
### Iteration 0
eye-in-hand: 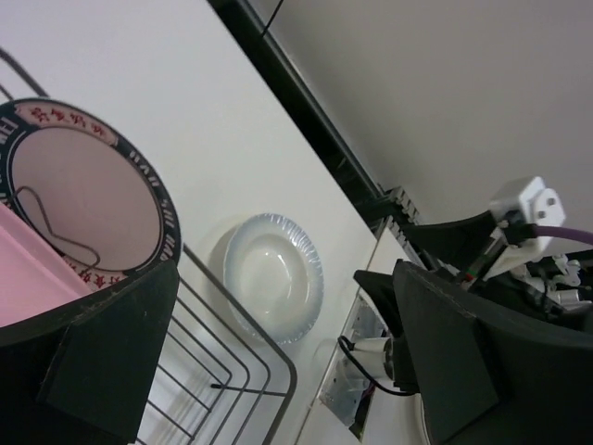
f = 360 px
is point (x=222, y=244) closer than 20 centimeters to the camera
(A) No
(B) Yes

(A)

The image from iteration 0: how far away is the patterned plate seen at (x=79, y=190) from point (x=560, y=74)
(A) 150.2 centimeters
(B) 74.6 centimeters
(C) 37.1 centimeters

(B)


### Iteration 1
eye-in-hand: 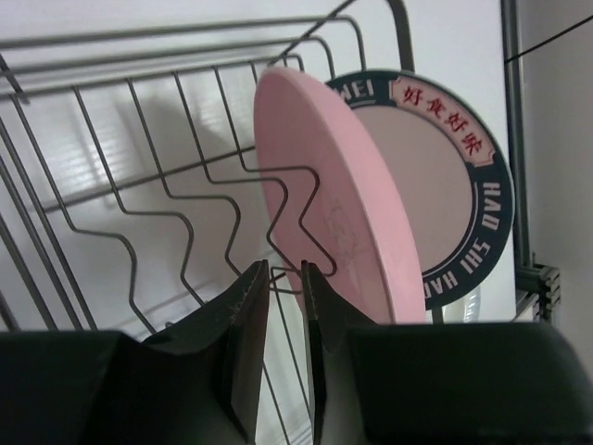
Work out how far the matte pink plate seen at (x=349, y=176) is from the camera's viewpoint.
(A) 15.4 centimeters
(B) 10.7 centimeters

(A)

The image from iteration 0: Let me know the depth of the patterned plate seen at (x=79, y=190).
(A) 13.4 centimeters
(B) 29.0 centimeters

(B)

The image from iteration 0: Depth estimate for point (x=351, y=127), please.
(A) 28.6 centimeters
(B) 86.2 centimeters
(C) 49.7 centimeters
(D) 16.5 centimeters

(B)

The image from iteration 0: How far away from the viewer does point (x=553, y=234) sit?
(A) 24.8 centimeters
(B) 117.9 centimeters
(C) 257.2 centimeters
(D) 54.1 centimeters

(A)

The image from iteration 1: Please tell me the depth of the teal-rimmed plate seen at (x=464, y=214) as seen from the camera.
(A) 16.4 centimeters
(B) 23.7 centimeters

(B)

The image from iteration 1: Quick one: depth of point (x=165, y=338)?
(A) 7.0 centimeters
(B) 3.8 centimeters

(A)

